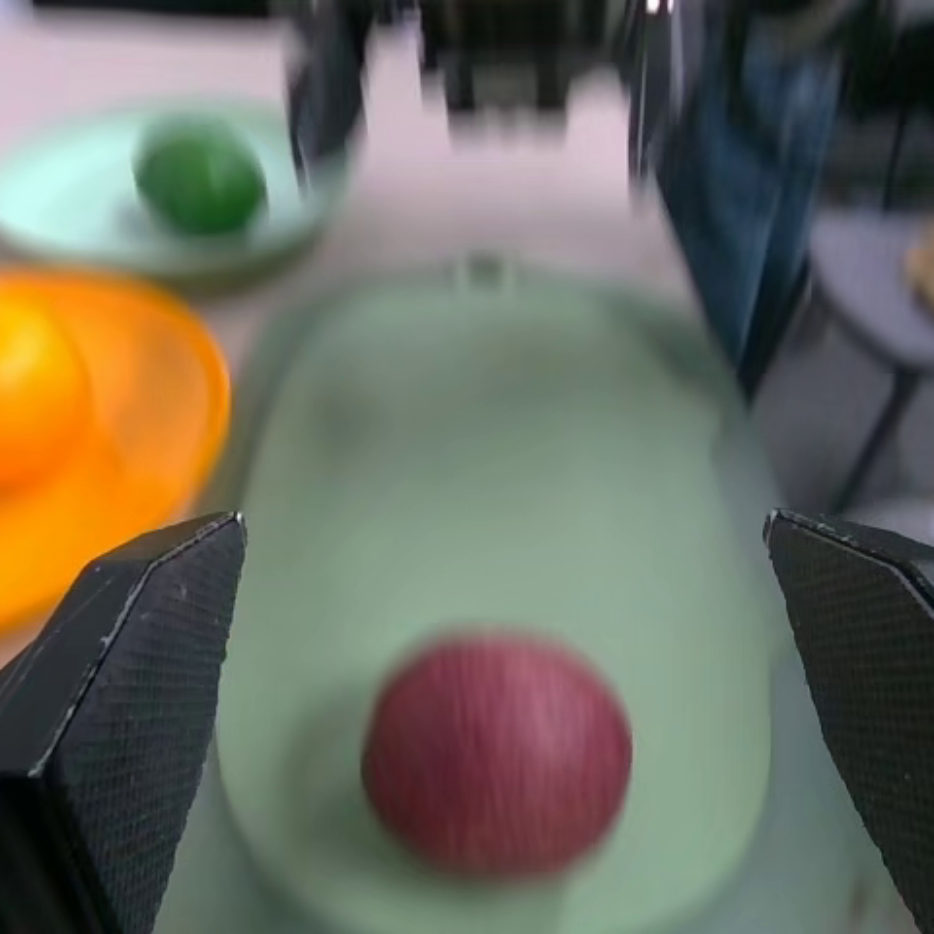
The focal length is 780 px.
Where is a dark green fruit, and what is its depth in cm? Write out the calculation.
Location: (203, 176)
Endpoints: (135, 175), (263, 175)
Apparent size = 263 − 135 = 128 px
Actual size ≈ 6.3 cm
Distance = focal length × actual size ÷ apparent size = 780 × 6.3 ÷ 128 = 38.4 cm
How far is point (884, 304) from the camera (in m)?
0.940
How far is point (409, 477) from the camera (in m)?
0.281
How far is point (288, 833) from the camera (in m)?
0.192
